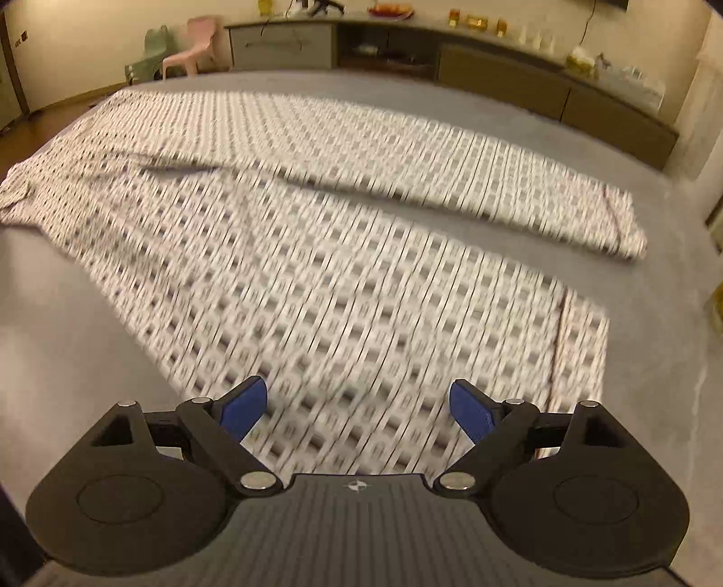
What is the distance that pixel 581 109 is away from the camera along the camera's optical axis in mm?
1186

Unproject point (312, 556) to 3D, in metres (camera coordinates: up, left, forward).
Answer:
(-0.039, 0.008, 0.041)

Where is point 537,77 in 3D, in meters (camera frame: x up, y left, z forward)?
(1.084, -0.805, 1.152)

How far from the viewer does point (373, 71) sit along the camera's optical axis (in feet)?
4.511

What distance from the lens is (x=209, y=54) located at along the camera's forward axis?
1.580 m

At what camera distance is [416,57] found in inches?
53.78

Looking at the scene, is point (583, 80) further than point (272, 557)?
Yes

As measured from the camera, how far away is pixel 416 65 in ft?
4.544

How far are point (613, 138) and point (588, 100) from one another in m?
0.258

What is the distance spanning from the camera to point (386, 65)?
54.61 inches

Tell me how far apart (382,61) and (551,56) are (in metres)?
0.910

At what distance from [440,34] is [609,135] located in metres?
0.994

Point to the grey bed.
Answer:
(68, 316)

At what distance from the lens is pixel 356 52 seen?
139.1 centimetres

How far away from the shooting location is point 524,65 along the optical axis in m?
1.137

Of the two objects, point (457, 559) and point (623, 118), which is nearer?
point (457, 559)

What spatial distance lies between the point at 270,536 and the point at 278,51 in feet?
6.359
